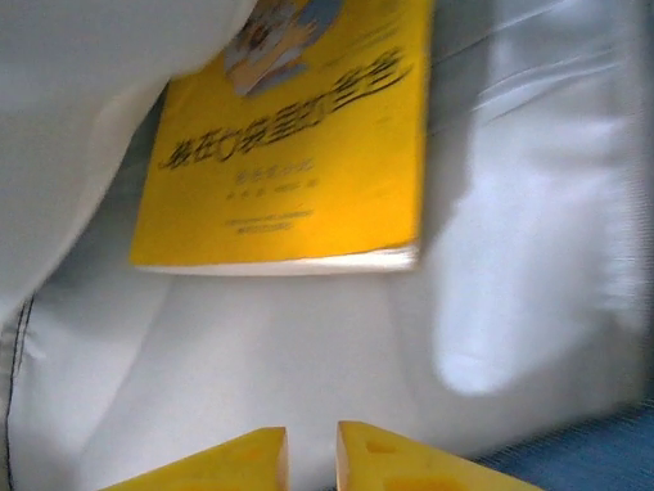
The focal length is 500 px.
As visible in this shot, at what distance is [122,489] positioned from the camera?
0.066 meters

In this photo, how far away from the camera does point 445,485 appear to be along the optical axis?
0.071m

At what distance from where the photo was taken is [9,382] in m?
0.246

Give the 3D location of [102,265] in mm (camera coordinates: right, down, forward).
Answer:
(-115, 10, 251)

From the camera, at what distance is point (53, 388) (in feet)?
0.778

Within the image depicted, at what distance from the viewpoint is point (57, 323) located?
0.251 m

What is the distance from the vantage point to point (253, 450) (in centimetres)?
7.9

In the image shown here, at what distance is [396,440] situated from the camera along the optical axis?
3.23 inches

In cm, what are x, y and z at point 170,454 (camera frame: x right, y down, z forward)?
(-6.4, 8.5, 19.8)

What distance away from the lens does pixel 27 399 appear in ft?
0.787

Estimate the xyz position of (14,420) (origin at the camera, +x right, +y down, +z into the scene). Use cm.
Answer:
(-15.4, 8.6, 23.7)

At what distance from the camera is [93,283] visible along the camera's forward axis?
250 millimetres
